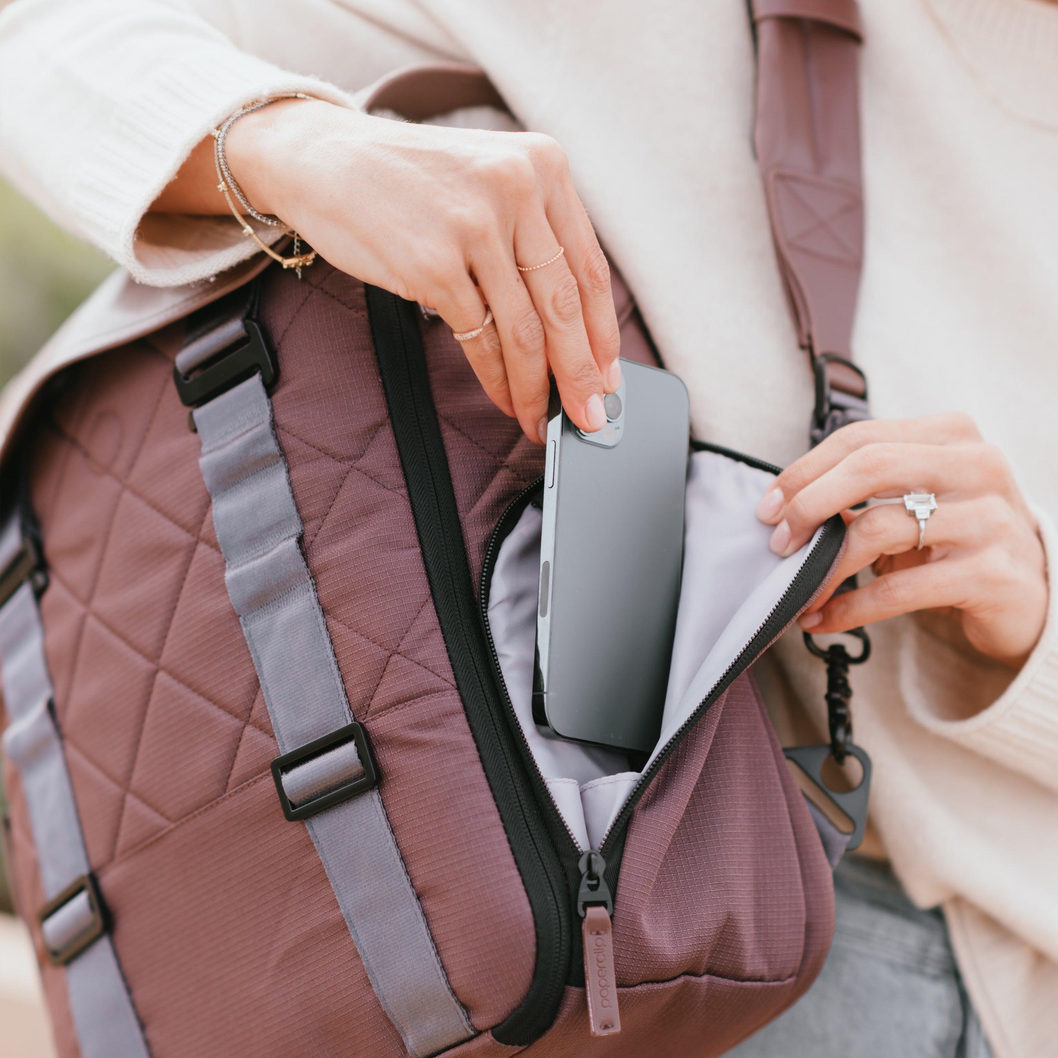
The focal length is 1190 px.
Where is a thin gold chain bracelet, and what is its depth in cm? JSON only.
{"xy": [242, 202], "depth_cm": 44.9}
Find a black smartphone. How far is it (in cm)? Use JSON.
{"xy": [613, 563], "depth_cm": 43.6}
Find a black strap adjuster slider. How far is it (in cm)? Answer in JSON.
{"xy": [325, 771], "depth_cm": 41.3}
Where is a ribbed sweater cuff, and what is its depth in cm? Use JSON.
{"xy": [161, 156], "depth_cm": 45.1}
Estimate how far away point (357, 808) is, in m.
0.410
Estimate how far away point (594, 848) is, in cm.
40.8
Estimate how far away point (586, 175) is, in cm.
51.8
